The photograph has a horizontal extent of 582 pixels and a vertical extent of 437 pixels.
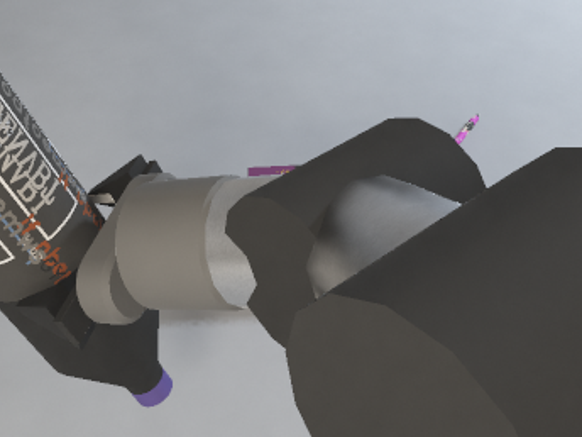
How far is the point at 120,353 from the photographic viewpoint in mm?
551

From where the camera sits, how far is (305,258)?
15.25 inches

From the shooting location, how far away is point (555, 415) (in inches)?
7.81

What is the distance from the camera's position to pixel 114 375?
56.8 centimetres

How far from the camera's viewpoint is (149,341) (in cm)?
57.2

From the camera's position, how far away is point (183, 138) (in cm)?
102.5

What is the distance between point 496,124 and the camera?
1.044 metres

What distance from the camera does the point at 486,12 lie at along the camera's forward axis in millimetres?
1286

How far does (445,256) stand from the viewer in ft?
0.736
